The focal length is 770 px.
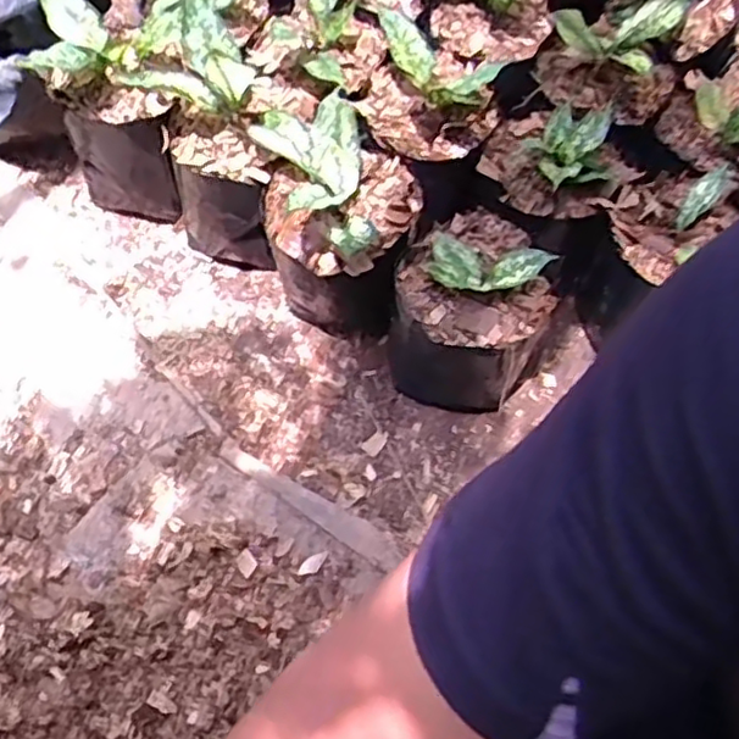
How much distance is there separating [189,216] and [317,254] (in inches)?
8.51

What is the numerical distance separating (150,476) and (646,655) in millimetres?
646

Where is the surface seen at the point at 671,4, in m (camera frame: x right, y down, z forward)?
(0.320, -0.387, 0.818)

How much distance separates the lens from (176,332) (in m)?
0.888

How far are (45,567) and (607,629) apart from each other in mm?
670

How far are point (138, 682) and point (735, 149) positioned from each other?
79.9 centimetres

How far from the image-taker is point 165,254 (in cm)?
93.8

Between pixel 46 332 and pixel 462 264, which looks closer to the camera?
pixel 462 264

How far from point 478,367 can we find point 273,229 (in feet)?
0.849

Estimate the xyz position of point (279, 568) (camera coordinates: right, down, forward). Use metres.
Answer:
(-0.090, 0.199, 0.773)

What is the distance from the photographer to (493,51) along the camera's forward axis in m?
0.872

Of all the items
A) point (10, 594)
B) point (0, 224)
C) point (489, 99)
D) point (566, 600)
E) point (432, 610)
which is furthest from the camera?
point (0, 224)

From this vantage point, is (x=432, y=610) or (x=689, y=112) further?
(x=689, y=112)

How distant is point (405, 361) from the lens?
814 millimetres

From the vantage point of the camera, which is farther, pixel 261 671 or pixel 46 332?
pixel 46 332

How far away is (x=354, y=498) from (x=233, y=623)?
0.577 ft

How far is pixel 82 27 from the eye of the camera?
0.826 meters

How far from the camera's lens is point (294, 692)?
0.988 feet

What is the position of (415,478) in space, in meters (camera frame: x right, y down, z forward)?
(0.049, 0.118, 0.836)

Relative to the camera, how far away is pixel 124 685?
0.697 metres

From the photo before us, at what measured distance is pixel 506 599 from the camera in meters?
0.245

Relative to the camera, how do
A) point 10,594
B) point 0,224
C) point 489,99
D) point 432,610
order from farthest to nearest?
point 0,224
point 489,99
point 10,594
point 432,610

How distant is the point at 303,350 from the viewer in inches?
34.98
